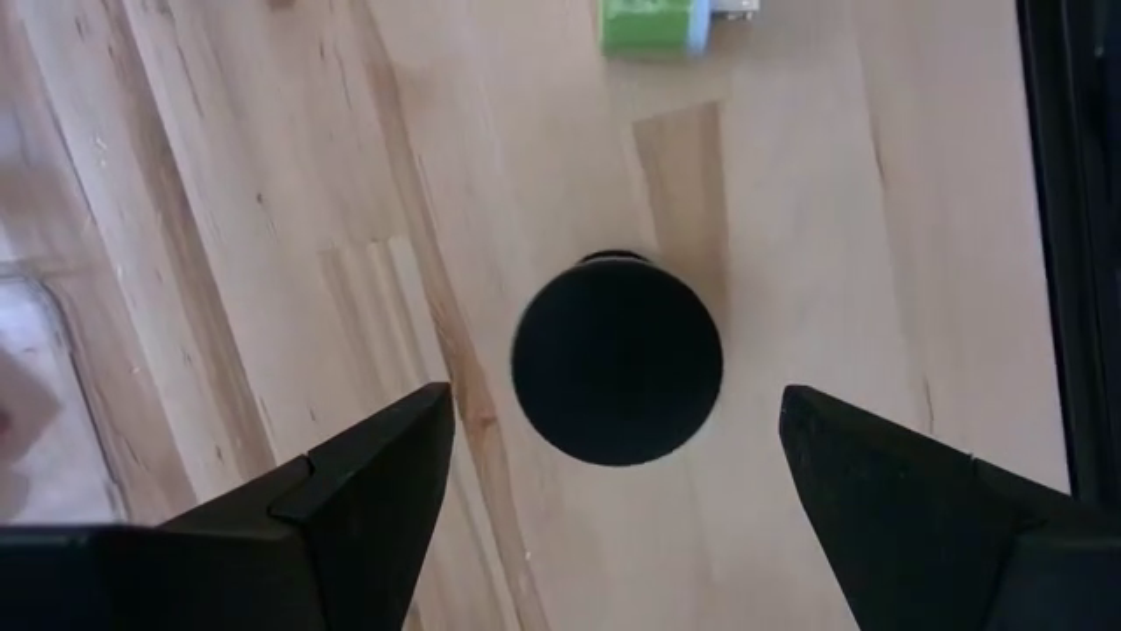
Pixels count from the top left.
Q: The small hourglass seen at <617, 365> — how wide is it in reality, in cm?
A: 4.6 centimeters.
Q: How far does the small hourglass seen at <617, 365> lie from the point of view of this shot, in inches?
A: 4.8 inches.
